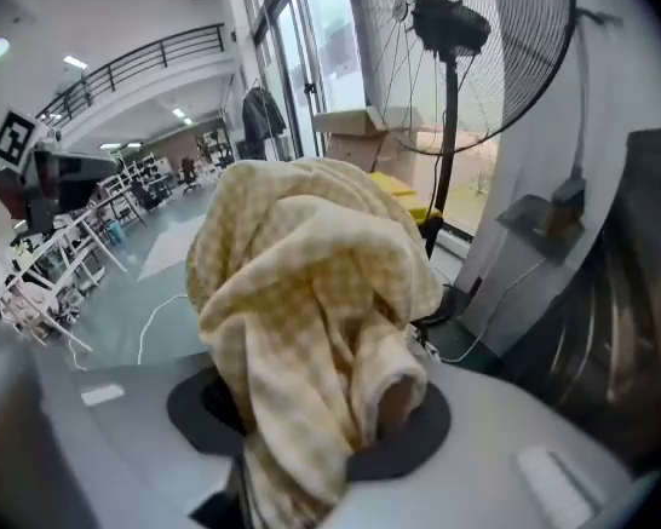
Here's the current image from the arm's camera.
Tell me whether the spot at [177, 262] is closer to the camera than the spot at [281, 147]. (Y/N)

Y

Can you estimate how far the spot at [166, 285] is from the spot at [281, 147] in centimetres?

317.1

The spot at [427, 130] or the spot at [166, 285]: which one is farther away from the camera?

spot at [166, 285]

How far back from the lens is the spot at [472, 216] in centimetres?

105.3

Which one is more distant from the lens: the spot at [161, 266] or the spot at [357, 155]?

spot at [161, 266]

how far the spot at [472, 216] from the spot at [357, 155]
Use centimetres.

85.2

